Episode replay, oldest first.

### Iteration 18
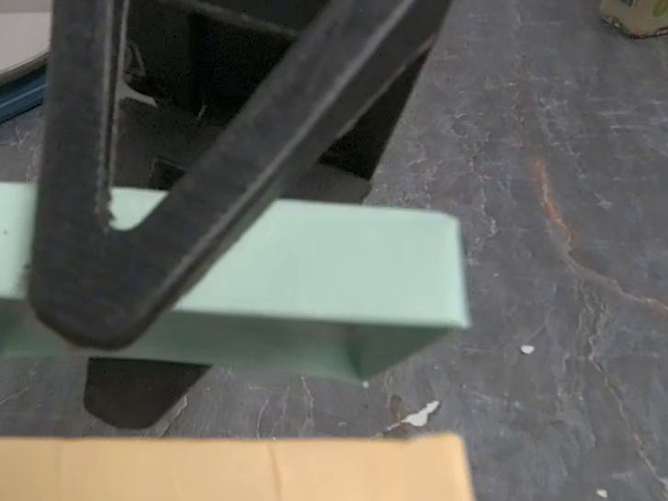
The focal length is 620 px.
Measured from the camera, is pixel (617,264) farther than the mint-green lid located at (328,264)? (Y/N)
Y

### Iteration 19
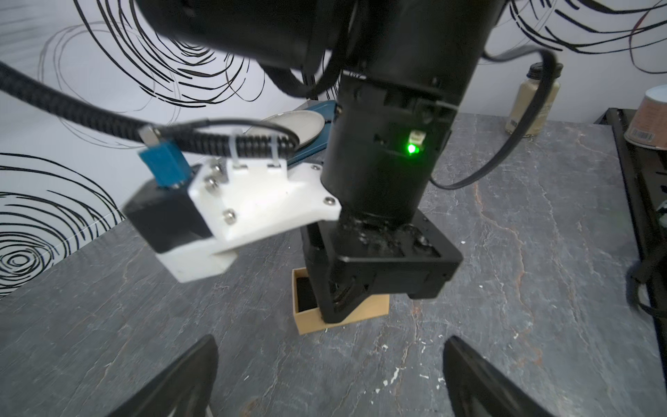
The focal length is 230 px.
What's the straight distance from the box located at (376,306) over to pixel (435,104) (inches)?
approx. 7.3in
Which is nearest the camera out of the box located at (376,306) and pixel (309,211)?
pixel (309,211)
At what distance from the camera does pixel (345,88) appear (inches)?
approx. 4.2in

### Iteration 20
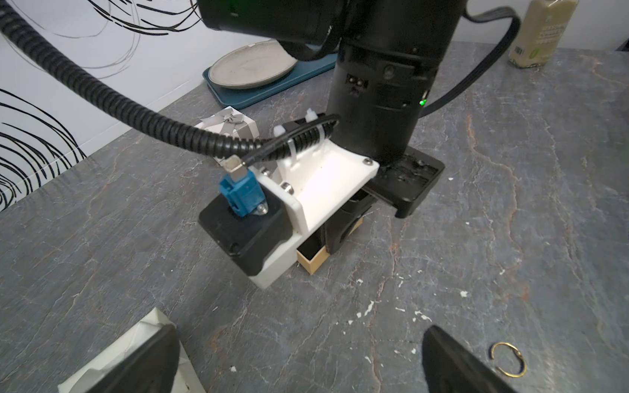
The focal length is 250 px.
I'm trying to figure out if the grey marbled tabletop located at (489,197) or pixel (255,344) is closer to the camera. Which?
pixel (255,344)
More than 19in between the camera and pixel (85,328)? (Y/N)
N
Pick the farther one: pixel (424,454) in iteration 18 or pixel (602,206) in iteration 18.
pixel (602,206) in iteration 18
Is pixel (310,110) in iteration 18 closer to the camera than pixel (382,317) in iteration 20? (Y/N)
Y
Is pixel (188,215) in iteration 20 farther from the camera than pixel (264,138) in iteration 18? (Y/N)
Y
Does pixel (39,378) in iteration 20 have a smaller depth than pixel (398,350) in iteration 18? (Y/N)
N
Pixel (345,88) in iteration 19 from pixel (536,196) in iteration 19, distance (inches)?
approx. 14.3in
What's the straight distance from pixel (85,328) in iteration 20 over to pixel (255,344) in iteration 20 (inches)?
approx. 6.9in
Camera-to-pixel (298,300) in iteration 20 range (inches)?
approx. 9.1in
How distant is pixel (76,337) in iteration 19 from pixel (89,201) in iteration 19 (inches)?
approx. 10.4in
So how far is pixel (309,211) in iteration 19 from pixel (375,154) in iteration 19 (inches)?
approx. 1.5in
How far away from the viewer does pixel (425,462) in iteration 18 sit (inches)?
approx. 3.2in
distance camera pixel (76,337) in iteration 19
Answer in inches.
approx. 11.3in
